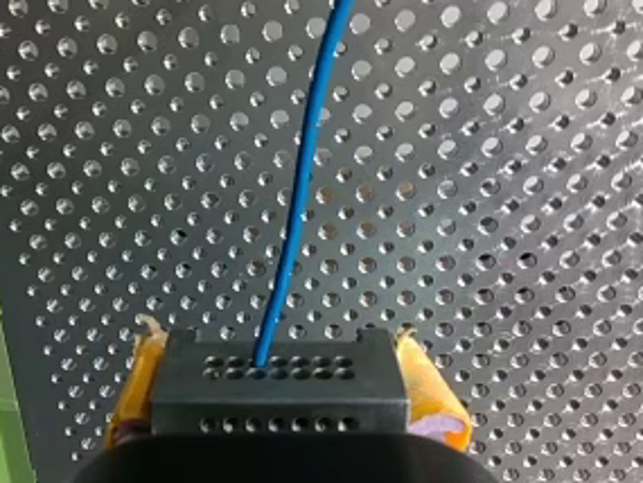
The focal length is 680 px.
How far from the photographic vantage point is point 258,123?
33.5 cm

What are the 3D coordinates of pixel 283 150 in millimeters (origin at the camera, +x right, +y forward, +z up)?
(-19, 340, 46)

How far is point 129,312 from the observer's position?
15.02 inches

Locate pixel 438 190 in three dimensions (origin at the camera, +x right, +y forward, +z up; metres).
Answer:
(0.058, 0.345, 0.025)

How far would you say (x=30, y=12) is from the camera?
0.318m

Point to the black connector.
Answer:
(278,414)

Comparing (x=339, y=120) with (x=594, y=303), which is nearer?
(x=339, y=120)

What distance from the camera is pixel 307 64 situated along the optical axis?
12.71 inches

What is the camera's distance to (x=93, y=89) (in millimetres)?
331

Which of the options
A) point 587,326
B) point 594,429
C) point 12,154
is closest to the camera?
point 12,154

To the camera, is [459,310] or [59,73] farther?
[459,310]

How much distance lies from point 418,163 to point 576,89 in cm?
7.6

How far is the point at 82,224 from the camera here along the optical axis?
363mm

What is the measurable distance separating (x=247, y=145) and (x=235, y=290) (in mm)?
83

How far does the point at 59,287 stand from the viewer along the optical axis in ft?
1.237

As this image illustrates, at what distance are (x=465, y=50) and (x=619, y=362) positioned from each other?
189mm

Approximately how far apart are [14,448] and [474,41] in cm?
36.7

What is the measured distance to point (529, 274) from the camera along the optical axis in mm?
360
